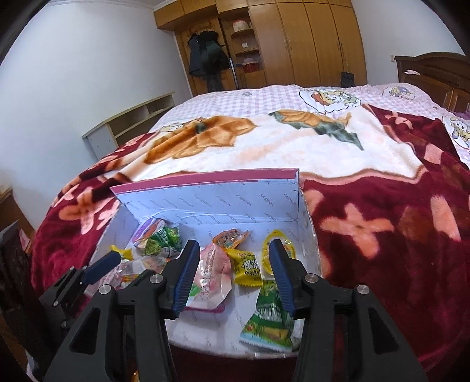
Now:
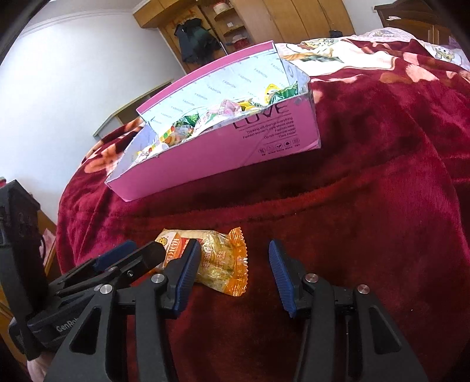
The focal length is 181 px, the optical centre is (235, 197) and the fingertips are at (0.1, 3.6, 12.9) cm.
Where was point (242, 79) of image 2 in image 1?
[241, 200]
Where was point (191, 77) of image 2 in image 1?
[175, 180]
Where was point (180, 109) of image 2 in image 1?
[160, 205]
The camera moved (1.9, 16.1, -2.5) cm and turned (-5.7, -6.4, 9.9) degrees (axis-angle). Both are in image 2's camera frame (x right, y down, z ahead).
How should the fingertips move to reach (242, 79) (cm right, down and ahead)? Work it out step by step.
In image 1: (241, 200)
Lens distortion: too large to triangulate
Depth by eye ≈ 23.5 cm
Right of the camera ≈ 1.0 cm
Down from the camera ≈ -18.1 cm
From the fingertips = (right, down, depth) - fingertips = (1.0, -18.1, 23.5) - (0.1, 3.6, 12.9) = (0.9, -21.7, 10.6) cm
Between the fingers? no
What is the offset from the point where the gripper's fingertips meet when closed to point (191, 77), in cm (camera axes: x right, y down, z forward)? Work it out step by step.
In image 1: (175, 180)
Lens distortion: too large to triangulate
Depth by eye ≈ 23.6 cm
Right of the camera ≈ -7.1 cm
Down from the camera ≈ -19.1 cm
From the fingertips = (right, down, depth) - fingertips = (-7.1, -19.1, 23.6) - (0.1, 3.6, 12.9) = (-7.2, -22.7, 10.7) cm
Between the fingers? no
